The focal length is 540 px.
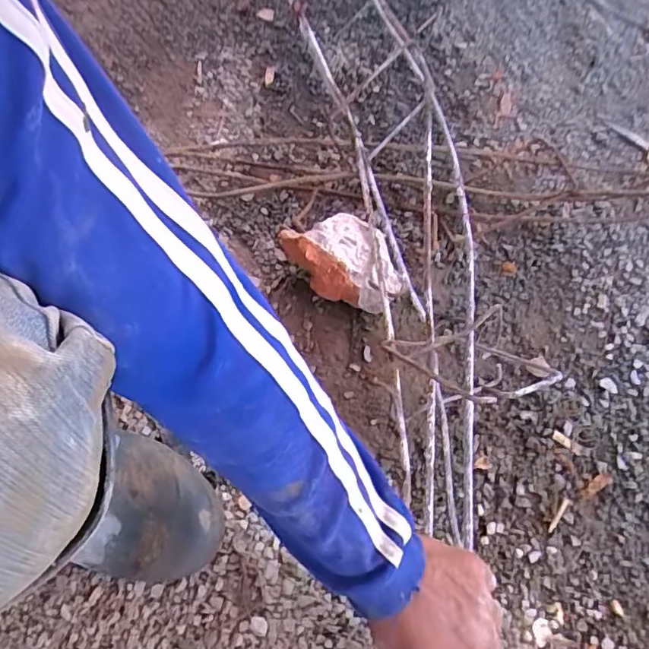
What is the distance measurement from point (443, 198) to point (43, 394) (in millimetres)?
555

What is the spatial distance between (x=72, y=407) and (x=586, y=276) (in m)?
0.57

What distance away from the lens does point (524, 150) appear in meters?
0.65

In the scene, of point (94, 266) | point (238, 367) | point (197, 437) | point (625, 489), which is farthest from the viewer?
point (625, 489)

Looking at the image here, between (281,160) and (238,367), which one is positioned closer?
(238,367)

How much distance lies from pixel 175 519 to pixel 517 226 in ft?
1.57

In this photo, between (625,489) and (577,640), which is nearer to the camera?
(577,640)

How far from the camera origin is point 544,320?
1.909 ft

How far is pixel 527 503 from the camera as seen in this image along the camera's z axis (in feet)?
1.66

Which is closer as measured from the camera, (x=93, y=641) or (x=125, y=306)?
(x=125, y=306)

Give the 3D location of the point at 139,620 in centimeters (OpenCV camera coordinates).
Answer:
(-16.0, 25.7, 46.8)

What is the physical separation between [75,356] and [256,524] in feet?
1.21

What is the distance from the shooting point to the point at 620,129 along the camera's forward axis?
2.296ft

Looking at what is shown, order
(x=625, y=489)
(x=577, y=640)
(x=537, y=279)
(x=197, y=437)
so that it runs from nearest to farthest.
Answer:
(x=197, y=437) < (x=577, y=640) < (x=625, y=489) < (x=537, y=279)

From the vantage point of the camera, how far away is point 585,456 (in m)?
0.52

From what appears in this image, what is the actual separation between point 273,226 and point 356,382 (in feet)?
0.68

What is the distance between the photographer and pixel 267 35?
71.9 centimetres

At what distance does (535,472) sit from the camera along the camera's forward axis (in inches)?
20.33

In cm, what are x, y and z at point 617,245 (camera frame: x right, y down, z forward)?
(33.7, -9.0, 62.1)

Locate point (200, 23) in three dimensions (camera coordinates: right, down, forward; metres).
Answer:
(-0.167, -0.405, 0.728)

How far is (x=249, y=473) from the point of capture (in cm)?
30.9

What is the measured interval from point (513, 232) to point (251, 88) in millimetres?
376

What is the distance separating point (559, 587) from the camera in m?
0.47
